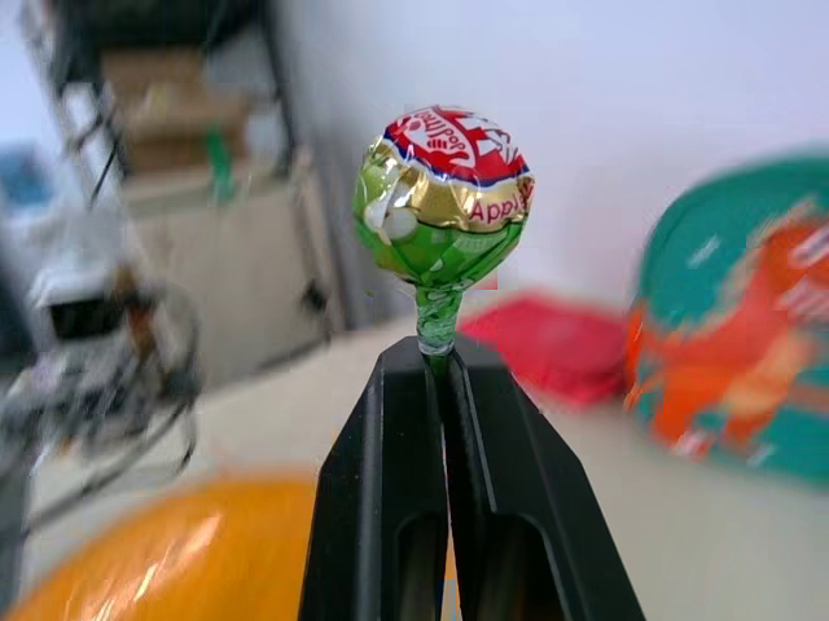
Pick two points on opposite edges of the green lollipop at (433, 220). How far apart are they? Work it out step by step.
Real size ≈ 2.6 cm
Edges: (359, 172), (499, 263)
Size in pixels = √((499 - 359)² + (263 - 172)²) = 167 px
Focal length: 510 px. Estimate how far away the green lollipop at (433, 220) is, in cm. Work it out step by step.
Distance = focal length × real size / size in pixels = 510 × 2.6 / 167 = 7.9 cm
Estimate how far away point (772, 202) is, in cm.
39.7
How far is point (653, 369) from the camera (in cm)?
48.0
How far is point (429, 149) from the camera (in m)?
0.075
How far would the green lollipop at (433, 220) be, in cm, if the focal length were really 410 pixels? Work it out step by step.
Distance = focal length × real size / size in pixels = 410 × 2.6 / 167 = 6.4 cm
